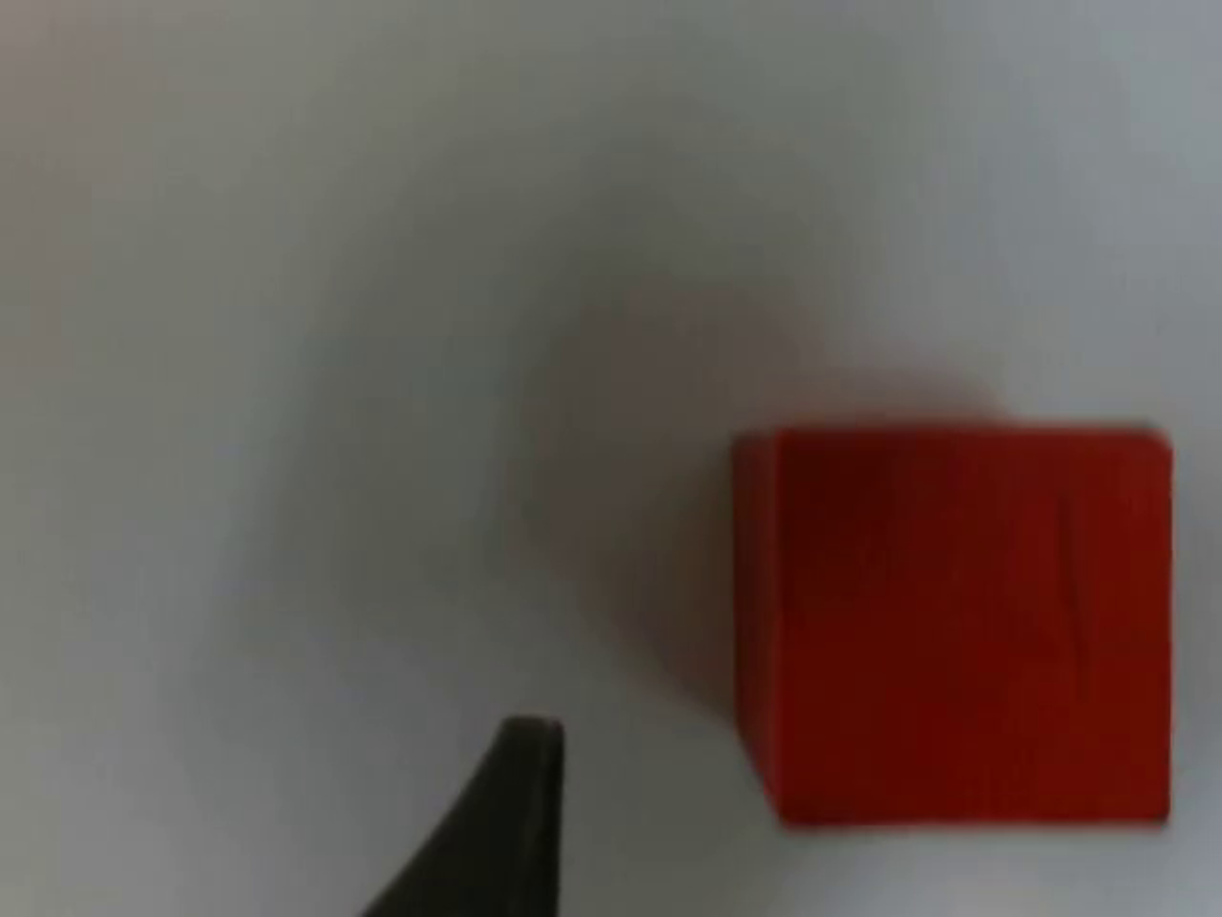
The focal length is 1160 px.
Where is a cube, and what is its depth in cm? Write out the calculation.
Location: (955, 621)
Edge pixels: (952, 424), (955, 824)
Span in pixels = √((955 − 952)² + (824 − 424)²) = 400 px
Physical span ≈ 5.0 cm
Depth = focal length × physical span / span in pixels = 1160 × 5.0 / 400 = 14.5 cm
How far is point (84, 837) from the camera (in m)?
0.196
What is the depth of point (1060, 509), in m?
0.147
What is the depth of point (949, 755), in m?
0.146
